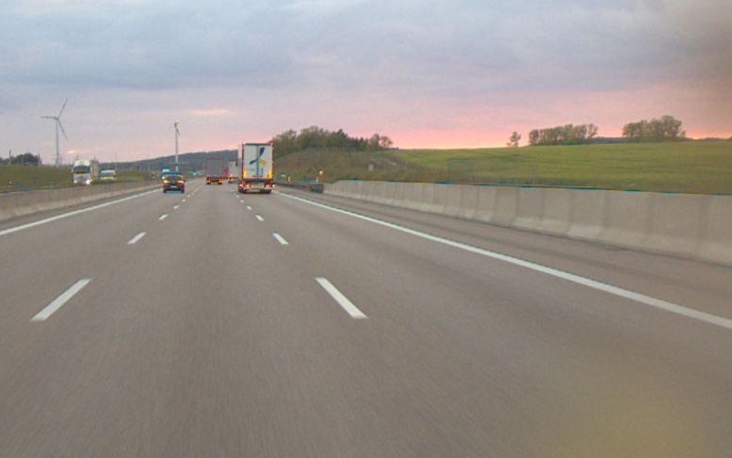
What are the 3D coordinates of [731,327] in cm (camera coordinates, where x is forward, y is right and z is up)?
(1628, 378, -97)

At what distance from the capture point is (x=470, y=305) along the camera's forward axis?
1878 centimetres

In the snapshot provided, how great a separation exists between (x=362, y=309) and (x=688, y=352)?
5.03 metres

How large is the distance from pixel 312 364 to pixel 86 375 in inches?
76.2

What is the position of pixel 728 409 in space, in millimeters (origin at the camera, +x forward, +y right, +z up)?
(10449, 2403, -1140)

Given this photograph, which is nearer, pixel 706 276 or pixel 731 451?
pixel 731 451

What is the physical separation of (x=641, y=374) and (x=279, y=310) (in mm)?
6328

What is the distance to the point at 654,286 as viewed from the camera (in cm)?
2204

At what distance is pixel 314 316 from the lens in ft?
56.0

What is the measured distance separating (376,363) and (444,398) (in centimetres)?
206

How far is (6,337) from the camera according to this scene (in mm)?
14646

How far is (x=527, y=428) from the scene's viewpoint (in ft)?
31.9

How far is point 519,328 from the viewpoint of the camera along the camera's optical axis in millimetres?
15821

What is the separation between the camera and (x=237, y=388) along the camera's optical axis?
445 inches

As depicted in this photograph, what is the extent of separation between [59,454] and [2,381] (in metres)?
3.12

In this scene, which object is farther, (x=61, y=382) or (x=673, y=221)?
(x=673, y=221)

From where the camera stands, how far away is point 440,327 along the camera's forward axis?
16.0 meters

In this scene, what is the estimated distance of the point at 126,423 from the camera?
957cm

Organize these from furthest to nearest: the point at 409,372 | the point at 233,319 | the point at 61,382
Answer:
the point at 233,319 → the point at 409,372 → the point at 61,382

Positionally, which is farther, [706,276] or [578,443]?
[706,276]

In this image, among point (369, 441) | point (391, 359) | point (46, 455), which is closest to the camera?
point (46, 455)

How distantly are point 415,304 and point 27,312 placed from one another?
4761mm

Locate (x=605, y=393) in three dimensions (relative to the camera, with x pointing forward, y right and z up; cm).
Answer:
(1129, 172, -113)
